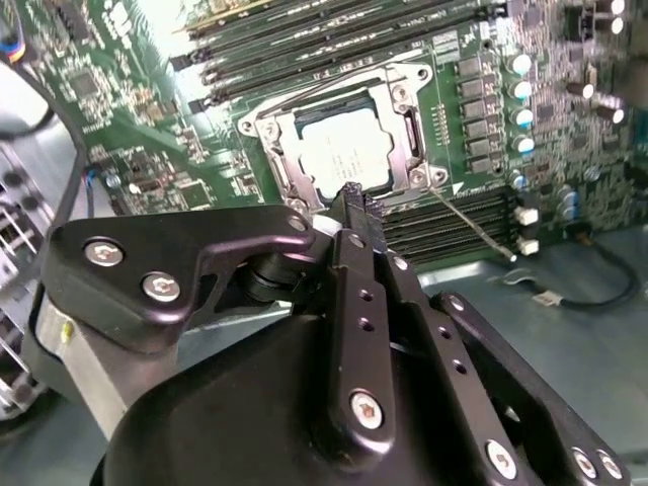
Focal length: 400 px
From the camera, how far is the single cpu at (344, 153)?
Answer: I'd say 21.2 cm.
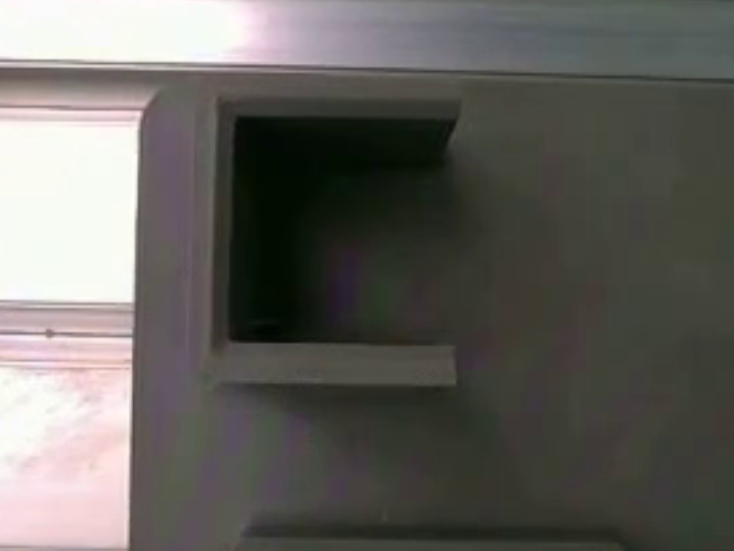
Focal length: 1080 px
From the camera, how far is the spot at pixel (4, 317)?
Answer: I'd say 17.8 cm.
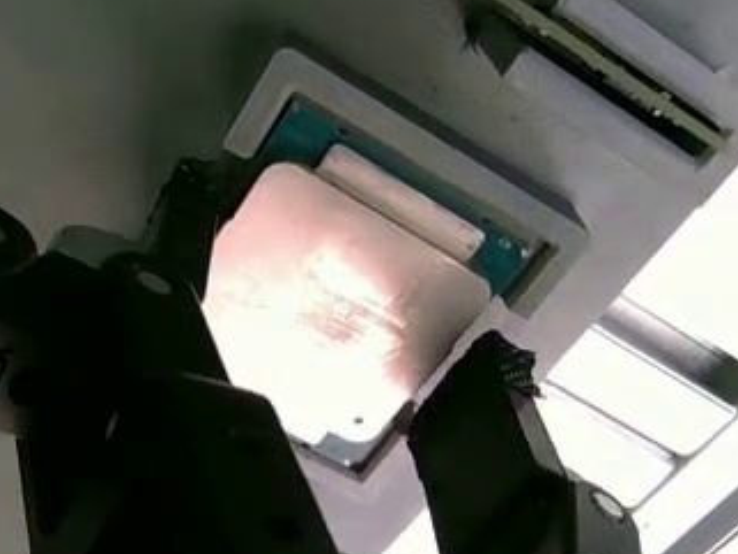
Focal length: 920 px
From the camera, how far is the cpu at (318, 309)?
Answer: I'd say 14.8 cm.
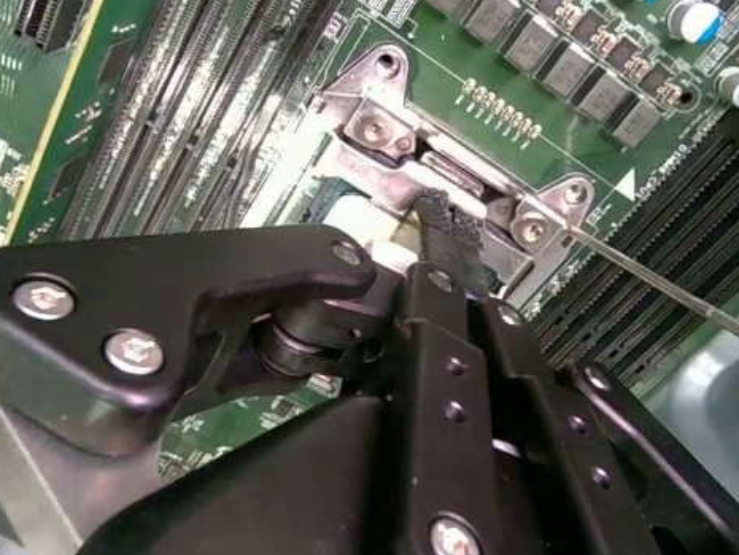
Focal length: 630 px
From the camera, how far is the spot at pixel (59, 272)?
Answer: I'd say 7.6 cm.
